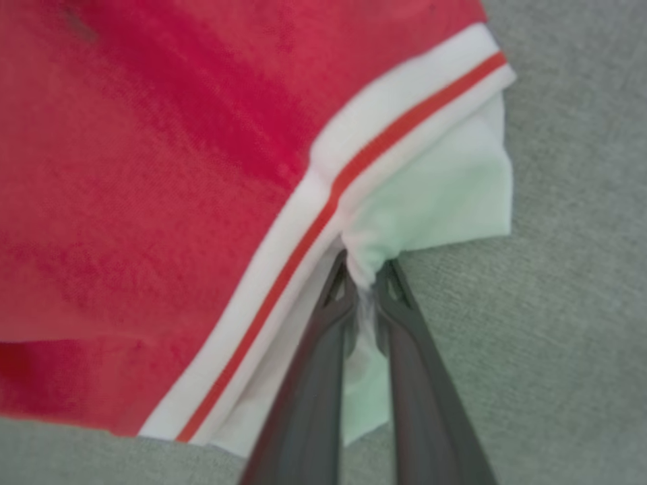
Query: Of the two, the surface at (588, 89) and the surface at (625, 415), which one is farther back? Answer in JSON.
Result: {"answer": "surface at (625, 415)"}
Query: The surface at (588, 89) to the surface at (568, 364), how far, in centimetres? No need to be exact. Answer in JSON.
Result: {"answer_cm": 9}
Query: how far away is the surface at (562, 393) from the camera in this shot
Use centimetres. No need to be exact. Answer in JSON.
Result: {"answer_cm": 11}
